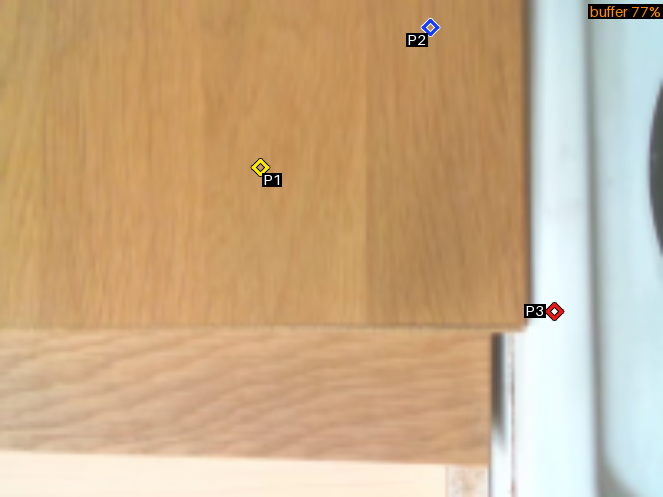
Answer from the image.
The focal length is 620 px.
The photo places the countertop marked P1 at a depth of 21.7 centimeters.
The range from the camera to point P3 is 21.5 centimeters.
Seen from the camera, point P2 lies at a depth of 21.9 centimeters.
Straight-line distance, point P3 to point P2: 10.8 centimeters.
